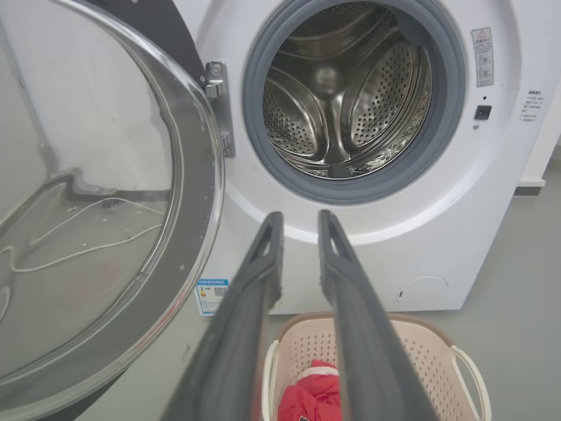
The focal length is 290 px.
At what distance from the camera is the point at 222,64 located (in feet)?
1.330

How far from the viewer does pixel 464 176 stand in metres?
0.474

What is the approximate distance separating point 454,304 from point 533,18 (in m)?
0.564

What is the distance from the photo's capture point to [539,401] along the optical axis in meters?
0.489

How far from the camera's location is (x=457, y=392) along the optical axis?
410 millimetres

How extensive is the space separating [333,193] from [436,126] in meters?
0.201

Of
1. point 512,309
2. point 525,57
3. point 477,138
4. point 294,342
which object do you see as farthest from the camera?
point 512,309

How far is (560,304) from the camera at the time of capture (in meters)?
0.664

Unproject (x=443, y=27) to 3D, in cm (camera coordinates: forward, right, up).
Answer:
(36.1, 22.1, 25.0)

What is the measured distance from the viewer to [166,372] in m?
0.592

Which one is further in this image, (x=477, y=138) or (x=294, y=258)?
(x=294, y=258)

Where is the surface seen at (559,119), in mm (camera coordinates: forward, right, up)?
(961, 1057, 345)

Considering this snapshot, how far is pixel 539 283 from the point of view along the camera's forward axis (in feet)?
2.389

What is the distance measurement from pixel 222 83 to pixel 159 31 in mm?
131

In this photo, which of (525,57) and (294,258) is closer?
(525,57)

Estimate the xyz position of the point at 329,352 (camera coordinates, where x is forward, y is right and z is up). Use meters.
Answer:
(0.546, 0.093, -0.269)

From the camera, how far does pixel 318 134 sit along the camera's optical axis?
2.707ft

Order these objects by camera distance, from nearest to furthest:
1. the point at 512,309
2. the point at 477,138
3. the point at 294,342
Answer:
the point at 477,138 < the point at 294,342 < the point at 512,309

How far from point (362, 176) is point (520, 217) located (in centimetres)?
88.8

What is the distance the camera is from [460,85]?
398 millimetres

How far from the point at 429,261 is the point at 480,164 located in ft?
0.705

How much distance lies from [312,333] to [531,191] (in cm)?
120.4

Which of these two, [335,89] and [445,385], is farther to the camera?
[335,89]
